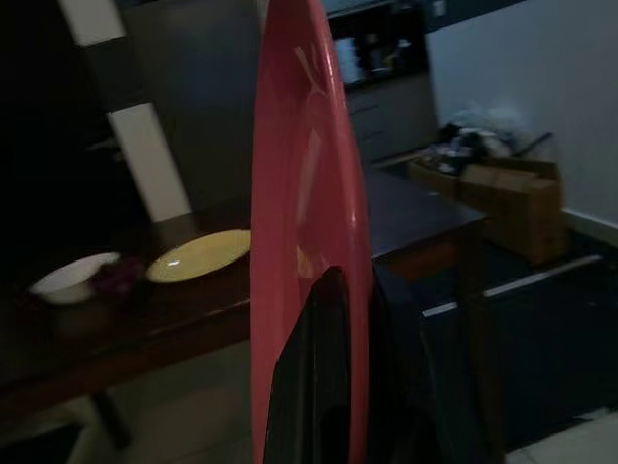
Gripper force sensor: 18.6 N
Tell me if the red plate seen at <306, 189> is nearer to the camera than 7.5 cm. No
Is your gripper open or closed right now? My gripper looks closed on the item in front of the camera.
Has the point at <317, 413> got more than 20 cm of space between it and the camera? No
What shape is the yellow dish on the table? The yellow dish is oval.
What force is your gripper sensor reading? My gripper force sensor reads 18.6 N.
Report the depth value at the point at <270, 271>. 20.0 cm
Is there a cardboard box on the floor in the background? Yes, there is a cardboard box on the floor near the wall.
